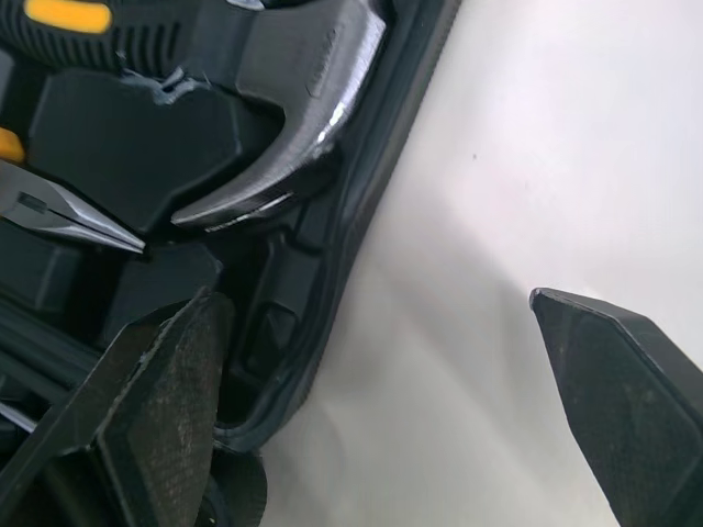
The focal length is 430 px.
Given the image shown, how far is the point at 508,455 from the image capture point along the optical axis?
10.6 cm

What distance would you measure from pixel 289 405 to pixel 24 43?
0.144 meters

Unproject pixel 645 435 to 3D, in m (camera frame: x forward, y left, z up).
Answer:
(0.063, -0.044, -0.025)

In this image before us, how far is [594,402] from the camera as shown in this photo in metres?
0.075

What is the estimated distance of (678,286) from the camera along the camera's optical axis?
3.90 inches

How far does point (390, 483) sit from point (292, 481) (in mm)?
28

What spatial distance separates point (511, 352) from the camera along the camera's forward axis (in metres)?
0.108

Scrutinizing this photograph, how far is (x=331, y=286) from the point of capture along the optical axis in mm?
110

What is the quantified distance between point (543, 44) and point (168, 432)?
124 millimetres

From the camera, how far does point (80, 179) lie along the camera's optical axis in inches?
5.00

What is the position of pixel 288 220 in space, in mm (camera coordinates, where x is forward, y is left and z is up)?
(112, 16, 13)

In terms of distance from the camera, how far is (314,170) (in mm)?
105

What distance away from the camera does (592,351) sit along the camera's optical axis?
7.6 centimetres

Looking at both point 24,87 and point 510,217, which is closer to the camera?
point 510,217

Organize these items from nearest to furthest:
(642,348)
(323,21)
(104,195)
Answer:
(642,348)
(323,21)
(104,195)

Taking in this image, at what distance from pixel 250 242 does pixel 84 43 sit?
0.269ft

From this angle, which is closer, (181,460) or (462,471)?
(181,460)

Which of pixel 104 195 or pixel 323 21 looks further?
pixel 104 195

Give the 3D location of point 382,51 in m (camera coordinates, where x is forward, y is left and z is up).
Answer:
(0.102, -0.008, 0.052)

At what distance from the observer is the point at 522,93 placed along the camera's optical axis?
0.113 m

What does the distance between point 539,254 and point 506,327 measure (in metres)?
0.020

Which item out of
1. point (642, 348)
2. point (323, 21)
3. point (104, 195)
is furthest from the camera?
point (104, 195)
